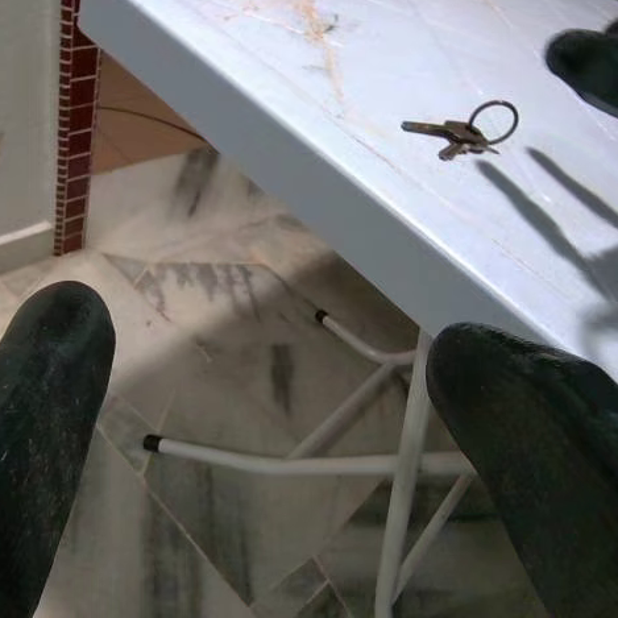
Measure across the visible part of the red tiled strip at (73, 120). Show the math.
Actual size: about 5.7 cm
Edge pixels: (59, 120), (93, 121)
Size in the image = sqrt((93 - 59)^2 + (121 - 120)^2) = 34 px
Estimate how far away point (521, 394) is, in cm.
7.6
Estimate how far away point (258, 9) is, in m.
0.351
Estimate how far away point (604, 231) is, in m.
0.295
